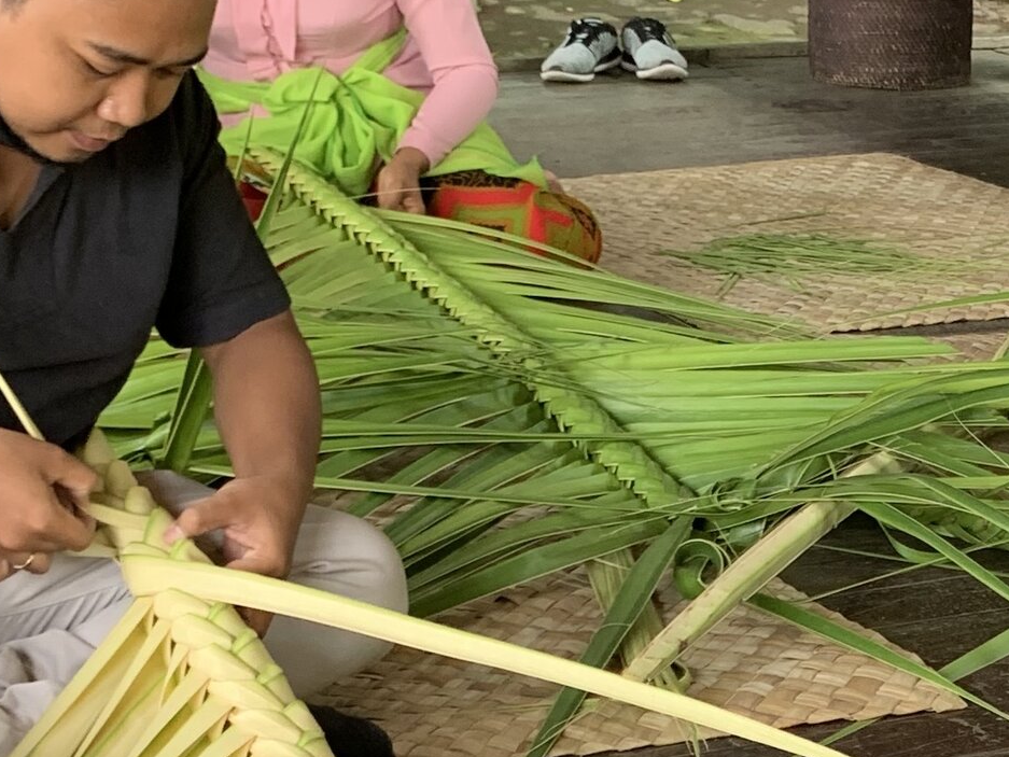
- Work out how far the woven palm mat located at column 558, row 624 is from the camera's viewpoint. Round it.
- 3.1 m
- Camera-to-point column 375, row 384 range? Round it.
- 3.0 m
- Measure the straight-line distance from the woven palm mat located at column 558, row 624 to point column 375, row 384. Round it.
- 0.2 m
